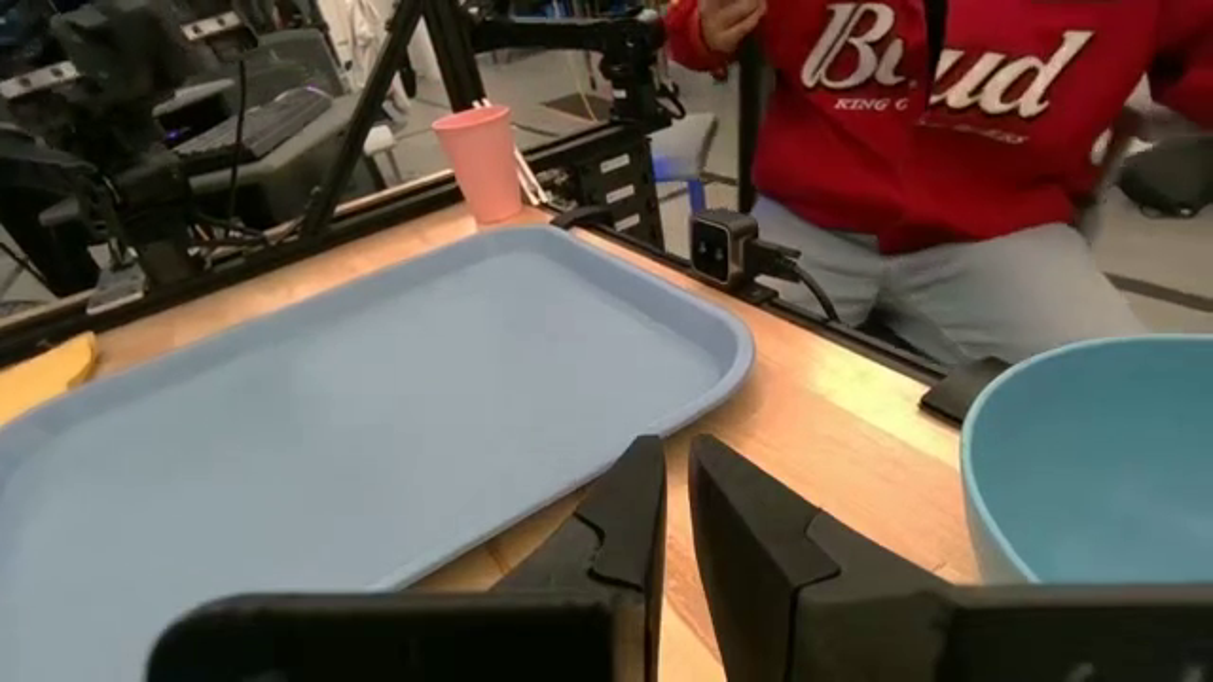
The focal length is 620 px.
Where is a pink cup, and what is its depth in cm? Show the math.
Position in the image: (474, 131)
Edges: (453, 171), (514, 159)
Apparent size = sqrt((514 - 453)**2 + (171 - 159)**2) = 62 px
True size ~ 6.5 cm
Distance = focal length * true size / apparent size = 620 * 6.5 / 62 = 65.0 cm
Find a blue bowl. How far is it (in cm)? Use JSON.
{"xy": [1088, 425], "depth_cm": 21.8}
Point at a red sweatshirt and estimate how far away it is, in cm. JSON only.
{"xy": [978, 173], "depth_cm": 57.1}
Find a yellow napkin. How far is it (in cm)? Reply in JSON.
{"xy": [52, 372], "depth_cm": 52.1}
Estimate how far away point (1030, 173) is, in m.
0.558
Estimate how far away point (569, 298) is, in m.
0.478
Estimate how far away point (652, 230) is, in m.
0.900
